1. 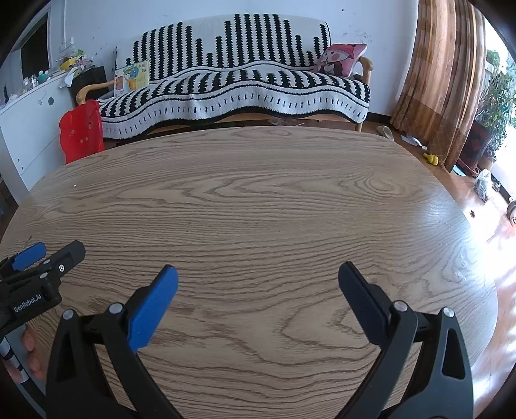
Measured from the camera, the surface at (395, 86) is 1.344 meters away.
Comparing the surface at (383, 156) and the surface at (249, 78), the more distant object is the surface at (249, 78).
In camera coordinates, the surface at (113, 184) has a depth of 0.282 meters.
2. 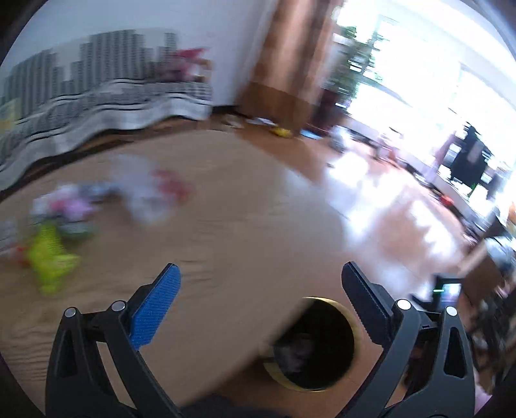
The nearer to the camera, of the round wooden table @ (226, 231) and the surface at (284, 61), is the round wooden table @ (226, 231).
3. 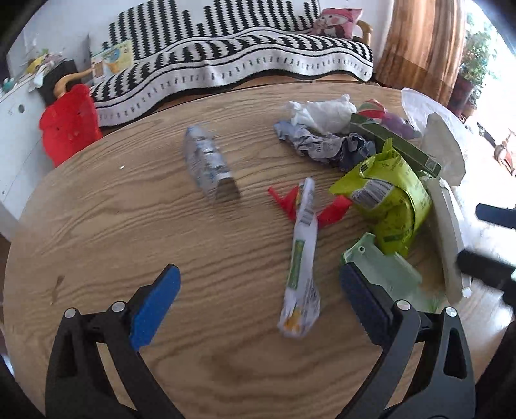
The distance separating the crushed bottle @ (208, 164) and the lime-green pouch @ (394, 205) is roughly 0.142 meters.
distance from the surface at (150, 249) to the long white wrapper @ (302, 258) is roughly 0.122 meters
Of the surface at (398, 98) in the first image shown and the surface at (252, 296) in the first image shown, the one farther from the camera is the surface at (398, 98) in the first image shown.
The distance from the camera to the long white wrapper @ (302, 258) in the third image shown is 0.124 meters.
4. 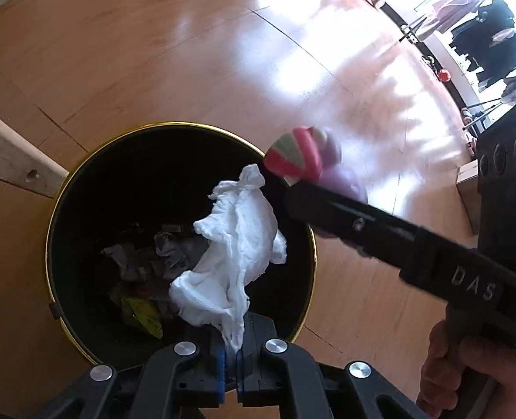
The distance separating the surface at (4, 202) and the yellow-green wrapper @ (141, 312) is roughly 0.358 meters.
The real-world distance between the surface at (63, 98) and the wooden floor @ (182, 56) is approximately 0.339 meters.
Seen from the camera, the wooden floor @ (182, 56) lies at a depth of 0.634 meters.
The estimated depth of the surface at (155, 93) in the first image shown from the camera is 0.722 meters.
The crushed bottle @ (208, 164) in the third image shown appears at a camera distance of 0.156 meters.
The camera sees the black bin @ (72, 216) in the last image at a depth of 0.220 meters.
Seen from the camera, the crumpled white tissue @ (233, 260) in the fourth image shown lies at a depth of 0.098 meters.
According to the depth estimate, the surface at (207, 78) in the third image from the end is 1.012 meters from the camera.
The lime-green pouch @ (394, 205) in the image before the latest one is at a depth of 0.109 meters.
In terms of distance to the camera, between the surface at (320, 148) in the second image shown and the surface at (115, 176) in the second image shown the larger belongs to the surface at (320, 148) in the second image shown.
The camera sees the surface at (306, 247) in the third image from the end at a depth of 0.306 meters.
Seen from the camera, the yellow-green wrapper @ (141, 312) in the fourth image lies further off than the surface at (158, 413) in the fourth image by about 0.315 meters.
